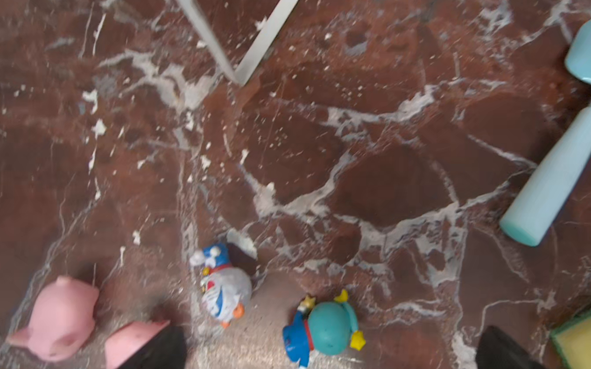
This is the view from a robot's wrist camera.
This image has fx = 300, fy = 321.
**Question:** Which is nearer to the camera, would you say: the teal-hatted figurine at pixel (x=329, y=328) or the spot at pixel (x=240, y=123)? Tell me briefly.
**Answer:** Looks like the teal-hatted figurine at pixel (x=329, y=328).

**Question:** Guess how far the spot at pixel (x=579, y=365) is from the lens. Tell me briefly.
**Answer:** About 17.8cm.

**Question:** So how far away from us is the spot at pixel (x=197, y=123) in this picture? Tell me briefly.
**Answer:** Estimated at 23.1cm.

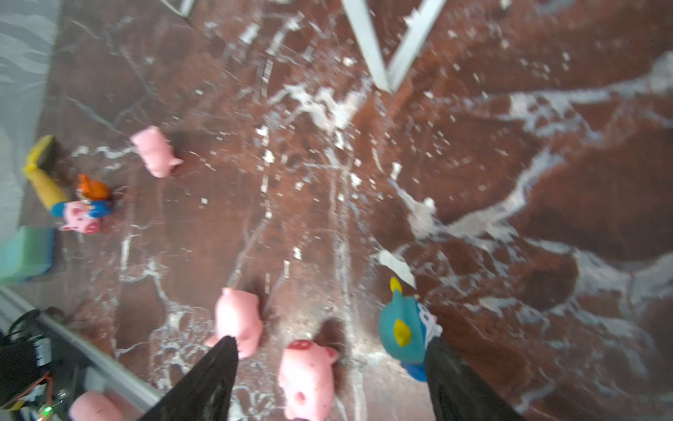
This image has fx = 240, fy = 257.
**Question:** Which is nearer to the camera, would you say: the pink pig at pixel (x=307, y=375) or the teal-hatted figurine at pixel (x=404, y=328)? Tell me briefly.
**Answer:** Looks like the teal-hatted figurine.

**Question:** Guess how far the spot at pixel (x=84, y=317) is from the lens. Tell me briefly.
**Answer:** About 30.8cm.

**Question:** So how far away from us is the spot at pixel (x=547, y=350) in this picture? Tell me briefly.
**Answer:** Estimated at 11.6cm.

